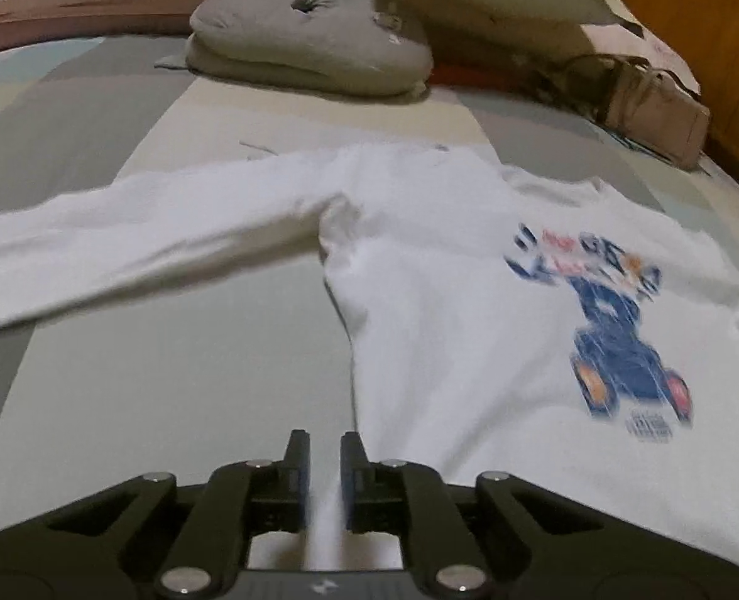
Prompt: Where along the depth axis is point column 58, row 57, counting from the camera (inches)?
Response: 21.9 in or so.

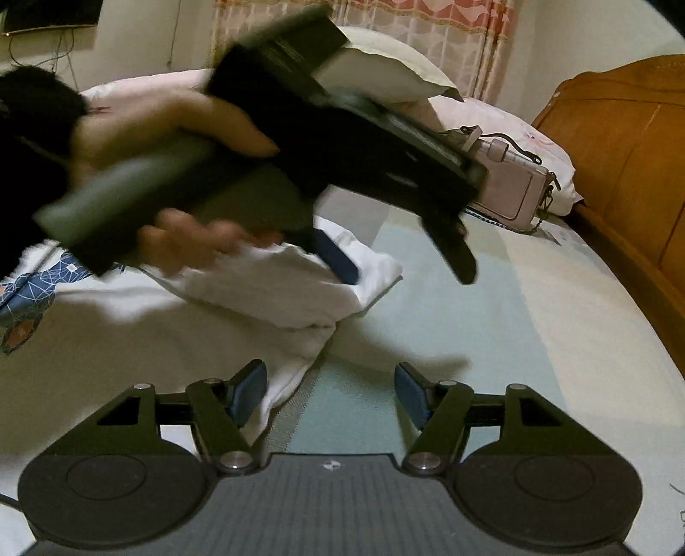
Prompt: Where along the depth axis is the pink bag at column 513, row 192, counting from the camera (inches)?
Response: 18.4 in or so.

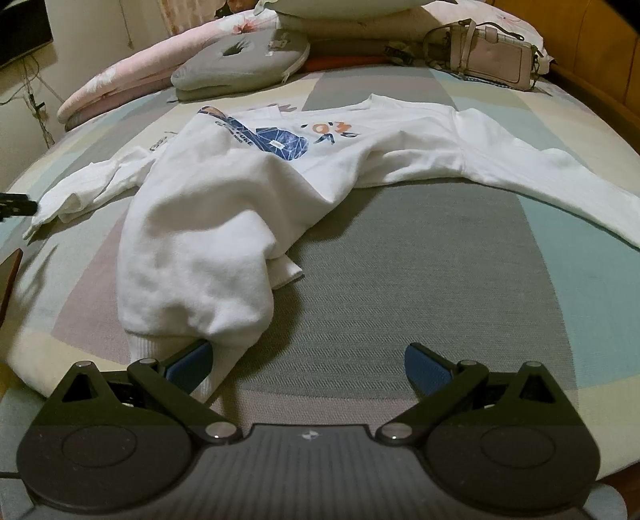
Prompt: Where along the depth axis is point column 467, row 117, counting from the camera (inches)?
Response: 11.9 in or so.

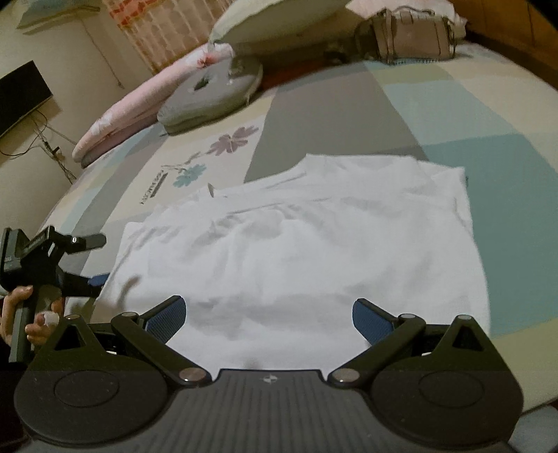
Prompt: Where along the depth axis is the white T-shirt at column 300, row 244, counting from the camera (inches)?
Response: 9.1 in or so.

